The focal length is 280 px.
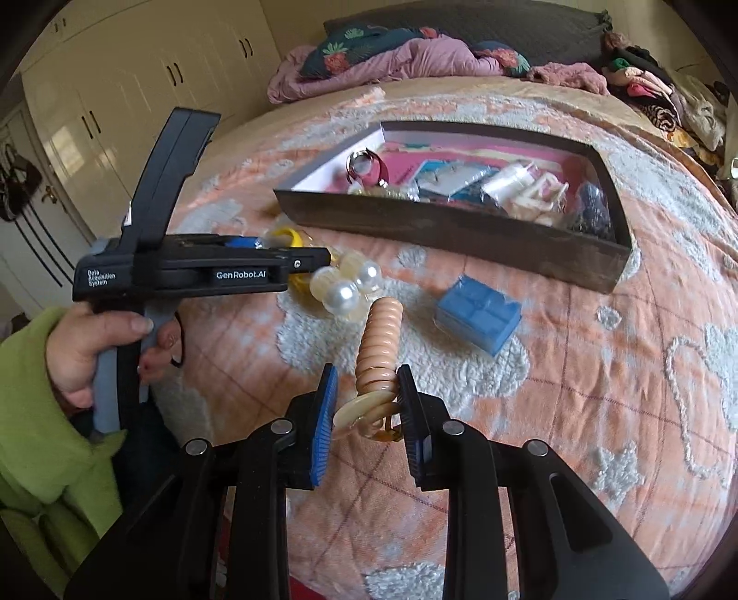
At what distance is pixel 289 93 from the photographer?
4.216ft

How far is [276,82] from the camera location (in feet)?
4.205

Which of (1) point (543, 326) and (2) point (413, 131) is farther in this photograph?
(2) point (413, 131)

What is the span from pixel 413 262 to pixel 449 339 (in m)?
0.065

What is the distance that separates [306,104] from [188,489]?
58.59 inches

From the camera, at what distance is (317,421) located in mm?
79

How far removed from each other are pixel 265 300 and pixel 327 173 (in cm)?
18.0

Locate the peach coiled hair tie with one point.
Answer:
(378, 342)

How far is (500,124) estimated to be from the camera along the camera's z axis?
38.5cm

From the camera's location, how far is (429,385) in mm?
146

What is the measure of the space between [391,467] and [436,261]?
0.138 meters

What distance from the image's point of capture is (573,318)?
14.1 cm

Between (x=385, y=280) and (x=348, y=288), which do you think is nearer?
(x=348, y=288)

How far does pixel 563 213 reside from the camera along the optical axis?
0.577 feet

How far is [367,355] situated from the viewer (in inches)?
4.72

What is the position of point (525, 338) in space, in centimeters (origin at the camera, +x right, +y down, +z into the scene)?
(9.3, 2.1, 14.6)

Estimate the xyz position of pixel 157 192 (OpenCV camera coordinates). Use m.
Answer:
(-0.106, -0.056, 0.107)

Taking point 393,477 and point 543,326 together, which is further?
point 543,326

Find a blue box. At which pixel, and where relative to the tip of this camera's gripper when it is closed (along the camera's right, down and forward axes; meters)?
(480, 314), offset (0.059, -0.030, 0.012)
